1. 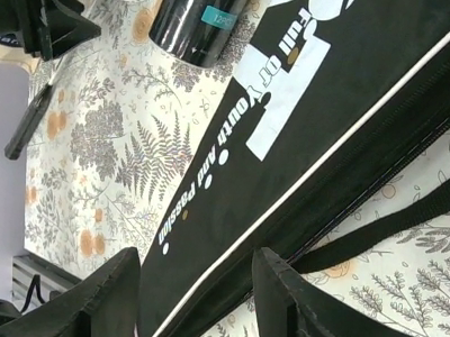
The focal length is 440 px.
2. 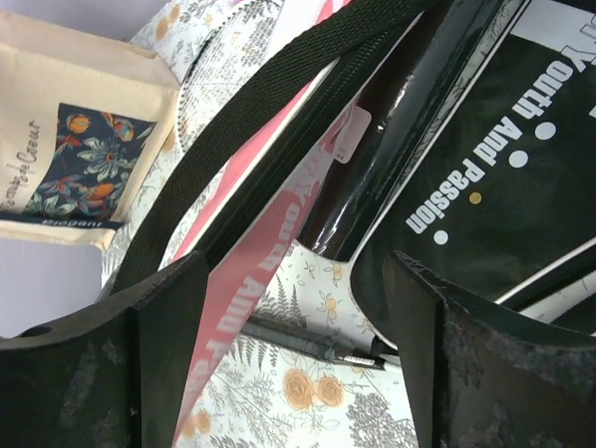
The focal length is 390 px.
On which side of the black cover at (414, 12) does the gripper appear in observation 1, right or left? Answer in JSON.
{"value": "left"}
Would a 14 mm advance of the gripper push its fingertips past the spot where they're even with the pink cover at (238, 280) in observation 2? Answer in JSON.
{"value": false}
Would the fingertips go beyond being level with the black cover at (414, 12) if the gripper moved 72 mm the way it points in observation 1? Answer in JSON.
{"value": false}
